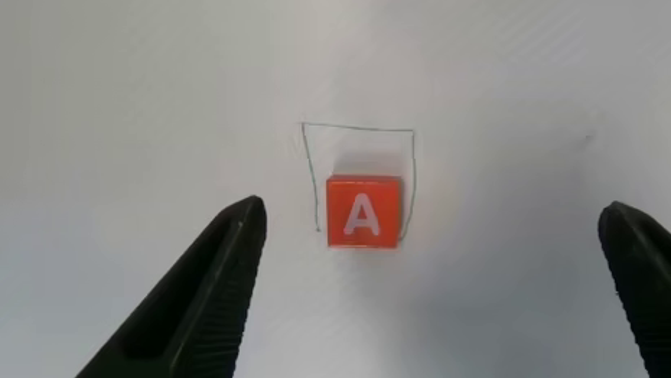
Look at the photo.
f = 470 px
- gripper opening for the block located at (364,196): 3.0 centimeters
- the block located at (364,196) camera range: 19.3 centimeters
